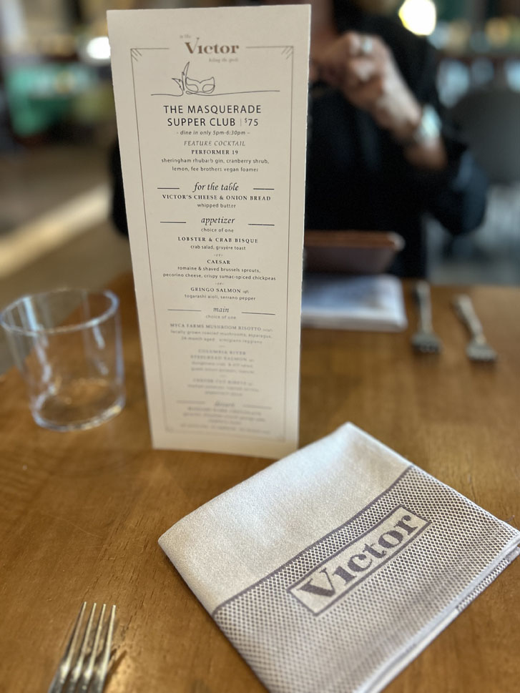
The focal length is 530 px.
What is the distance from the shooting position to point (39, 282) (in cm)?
241

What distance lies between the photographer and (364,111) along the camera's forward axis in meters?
1.12

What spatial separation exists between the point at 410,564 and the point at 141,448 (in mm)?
259

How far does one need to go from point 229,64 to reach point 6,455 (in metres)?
0.38

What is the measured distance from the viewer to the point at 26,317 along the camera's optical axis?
552 mm

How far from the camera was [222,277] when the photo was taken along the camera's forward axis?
0.42 m

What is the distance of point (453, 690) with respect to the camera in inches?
11.4

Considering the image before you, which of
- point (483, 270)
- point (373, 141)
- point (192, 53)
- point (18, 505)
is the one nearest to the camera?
point (192, 53)

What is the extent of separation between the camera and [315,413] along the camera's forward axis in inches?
21.1

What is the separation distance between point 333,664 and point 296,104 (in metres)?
0.34

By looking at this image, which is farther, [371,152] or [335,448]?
[371,152]

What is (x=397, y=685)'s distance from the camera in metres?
0.29

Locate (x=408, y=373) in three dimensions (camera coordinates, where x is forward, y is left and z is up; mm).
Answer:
(597, -169, -31)

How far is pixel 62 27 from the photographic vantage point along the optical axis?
6008mm

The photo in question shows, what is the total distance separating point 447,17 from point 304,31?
625 centimetres

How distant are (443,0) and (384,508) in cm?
630

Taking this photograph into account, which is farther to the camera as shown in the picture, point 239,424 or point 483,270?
point 483,270

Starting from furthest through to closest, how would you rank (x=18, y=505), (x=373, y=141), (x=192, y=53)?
(x=373, y=141), (x=18, y=505), (x=192, y=53)

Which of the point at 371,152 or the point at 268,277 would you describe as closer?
the point at 268,277

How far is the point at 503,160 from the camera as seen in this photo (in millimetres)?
2266

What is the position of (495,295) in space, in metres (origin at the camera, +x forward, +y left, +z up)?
(0.78, -0.35, 0.08)

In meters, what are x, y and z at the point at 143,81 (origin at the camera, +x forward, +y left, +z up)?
(0.36, 0.08, 0.18)

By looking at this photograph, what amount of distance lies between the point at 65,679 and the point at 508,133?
95.4 inches
